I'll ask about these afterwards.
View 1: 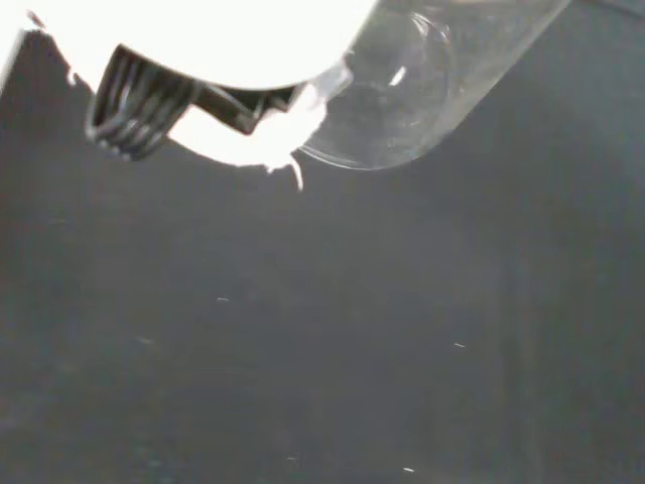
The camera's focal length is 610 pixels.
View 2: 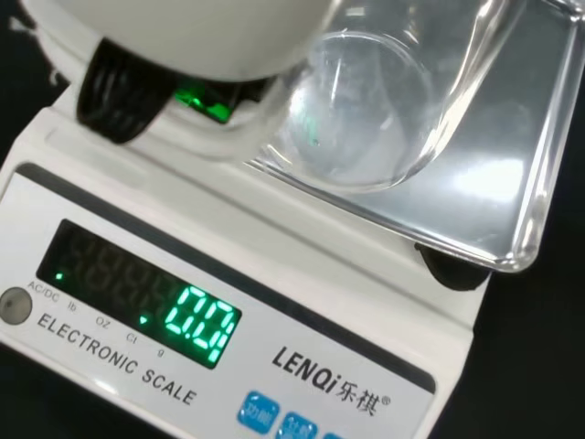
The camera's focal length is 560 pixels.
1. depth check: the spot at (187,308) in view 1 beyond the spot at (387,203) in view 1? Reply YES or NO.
NO
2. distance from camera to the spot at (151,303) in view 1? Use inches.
Close to 10.1 in.
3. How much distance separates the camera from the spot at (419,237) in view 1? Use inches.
About 12.1 in from the camera.
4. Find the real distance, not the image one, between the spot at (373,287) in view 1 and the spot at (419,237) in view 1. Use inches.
Roughly 1.5 in.
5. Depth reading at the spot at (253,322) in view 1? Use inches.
The depth is 10.5 in.
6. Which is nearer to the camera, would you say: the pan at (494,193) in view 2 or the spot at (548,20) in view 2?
The pan at (494,193) in view 2, it seems.
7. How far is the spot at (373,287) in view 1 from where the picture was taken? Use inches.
The spot at (373,287) in view 1 sits about 11.4 in away.
